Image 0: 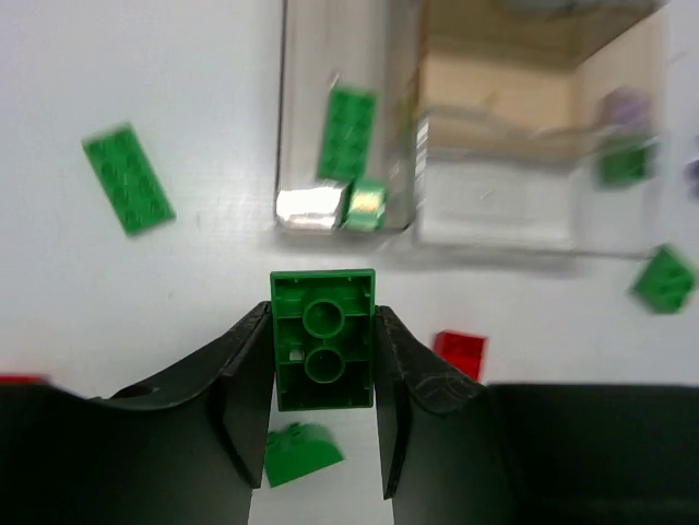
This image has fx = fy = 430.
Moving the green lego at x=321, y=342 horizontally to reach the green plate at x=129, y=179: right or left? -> left
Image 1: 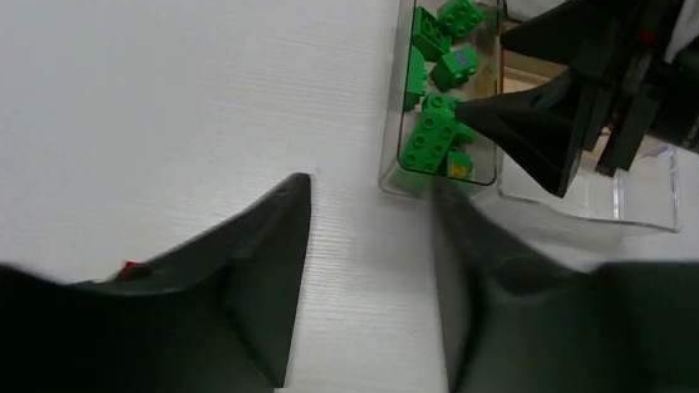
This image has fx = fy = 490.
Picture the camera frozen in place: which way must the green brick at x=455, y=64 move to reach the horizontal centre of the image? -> left
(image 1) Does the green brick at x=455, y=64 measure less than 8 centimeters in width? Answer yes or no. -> Yes.
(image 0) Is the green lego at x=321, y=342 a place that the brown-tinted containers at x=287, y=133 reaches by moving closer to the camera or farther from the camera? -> closer
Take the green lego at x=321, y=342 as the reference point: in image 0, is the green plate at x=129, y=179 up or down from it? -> up
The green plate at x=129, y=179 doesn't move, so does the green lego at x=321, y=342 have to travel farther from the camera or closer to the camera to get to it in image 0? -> farther
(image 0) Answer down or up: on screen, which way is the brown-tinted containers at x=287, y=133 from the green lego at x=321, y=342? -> up
